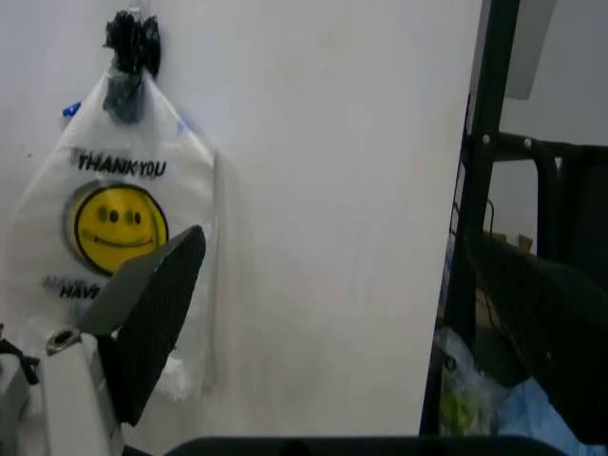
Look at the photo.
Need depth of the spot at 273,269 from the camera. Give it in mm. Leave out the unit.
487

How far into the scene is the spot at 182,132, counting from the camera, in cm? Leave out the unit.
46.4

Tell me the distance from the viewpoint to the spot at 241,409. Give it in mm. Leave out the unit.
524

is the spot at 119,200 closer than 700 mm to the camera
yes

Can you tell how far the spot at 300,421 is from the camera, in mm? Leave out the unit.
506

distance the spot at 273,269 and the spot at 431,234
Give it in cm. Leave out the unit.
23.8

